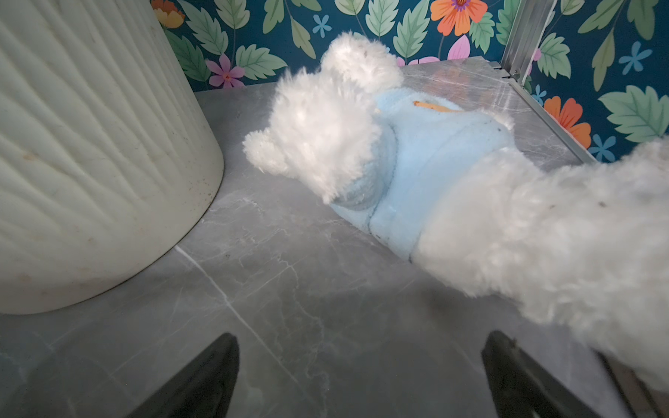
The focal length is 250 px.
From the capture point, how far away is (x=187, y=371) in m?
0.082

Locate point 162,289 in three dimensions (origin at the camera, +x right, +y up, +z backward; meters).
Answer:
(-0.132, -0.058, -0.206)

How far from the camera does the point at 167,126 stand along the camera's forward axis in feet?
0.656

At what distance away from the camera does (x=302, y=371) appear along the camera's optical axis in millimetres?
158

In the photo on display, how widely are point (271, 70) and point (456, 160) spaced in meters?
0.393

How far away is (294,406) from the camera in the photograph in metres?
0.148

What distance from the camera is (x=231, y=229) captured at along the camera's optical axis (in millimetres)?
232

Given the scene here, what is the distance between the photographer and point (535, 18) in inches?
13.60

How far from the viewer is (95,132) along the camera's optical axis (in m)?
0.157

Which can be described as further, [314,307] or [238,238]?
[238,238]

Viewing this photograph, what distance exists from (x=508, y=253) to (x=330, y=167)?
77 millimetres

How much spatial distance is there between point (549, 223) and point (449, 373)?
105mm

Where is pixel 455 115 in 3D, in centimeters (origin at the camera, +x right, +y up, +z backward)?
(6.0, 4.3, -11.9)

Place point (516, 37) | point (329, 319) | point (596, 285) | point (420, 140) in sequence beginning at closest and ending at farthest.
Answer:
point (596, 285), point (420, 140), point (329, 319), point (516, 37)

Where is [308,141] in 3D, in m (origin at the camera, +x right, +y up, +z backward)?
(-0.010, 0.026, -0.101)

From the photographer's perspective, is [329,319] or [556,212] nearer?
[556,212]

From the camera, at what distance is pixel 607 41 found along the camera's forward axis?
274 mm

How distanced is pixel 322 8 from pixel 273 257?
341 millimetres

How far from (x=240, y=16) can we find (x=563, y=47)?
0.463 meters

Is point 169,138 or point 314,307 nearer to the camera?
point 314,307

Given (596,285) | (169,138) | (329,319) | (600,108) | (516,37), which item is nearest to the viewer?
(596,285)

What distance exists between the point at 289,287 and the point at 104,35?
18.1cm

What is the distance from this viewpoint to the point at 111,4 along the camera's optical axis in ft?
0.509
